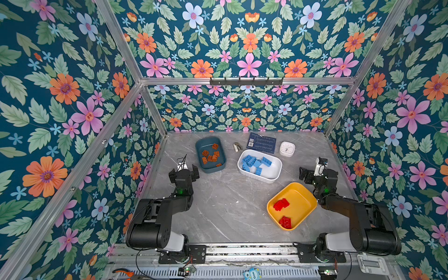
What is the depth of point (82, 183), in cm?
63.3
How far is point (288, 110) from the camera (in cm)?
112.4
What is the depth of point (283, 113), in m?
1.145
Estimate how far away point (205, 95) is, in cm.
103.6
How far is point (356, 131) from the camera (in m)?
0.970
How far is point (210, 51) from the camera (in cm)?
83.6
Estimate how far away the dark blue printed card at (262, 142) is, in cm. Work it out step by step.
Endpoints: (248, 140), (275, 145)
True span ≈ 18.8 cm
Span in pixels = √((275 - 248)² + (145 - 140)²) = 27 px
Focal length ≈ 170 px
Distance from the camera = focal length · true span / span in pixels = 170 · 18.8 / 27 = 118.4 cm
